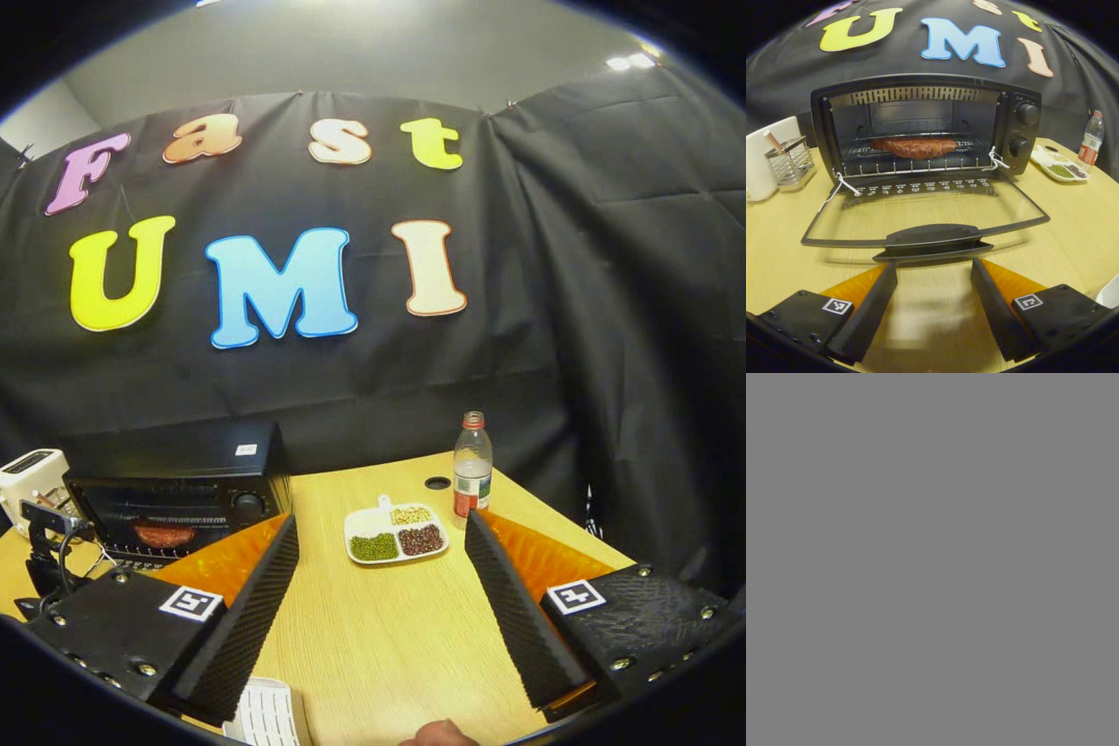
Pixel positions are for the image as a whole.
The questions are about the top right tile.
Can you estimate how far the spot at (984,185) is from the spot at (829,170) in cm? Answer: 26.5 centimetres
Distance between the spot at (839,136) and the spot at (1031,282) please
Give it in cm. Answer: 30.9 centimetres
distance from camera to the spot at (1046,170) in cm? Answer: 32.2 centimetres
Calculate the distance from the spot at (827,99) to the spot at (908,151). Give it in cm. Answer: 15.8 centimetres
